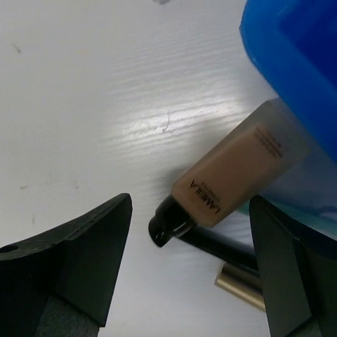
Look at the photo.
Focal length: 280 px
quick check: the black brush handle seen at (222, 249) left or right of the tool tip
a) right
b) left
a
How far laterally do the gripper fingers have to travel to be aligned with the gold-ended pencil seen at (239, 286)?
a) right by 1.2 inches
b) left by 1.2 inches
a
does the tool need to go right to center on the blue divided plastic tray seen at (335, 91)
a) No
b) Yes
b
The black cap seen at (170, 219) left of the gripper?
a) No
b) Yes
b
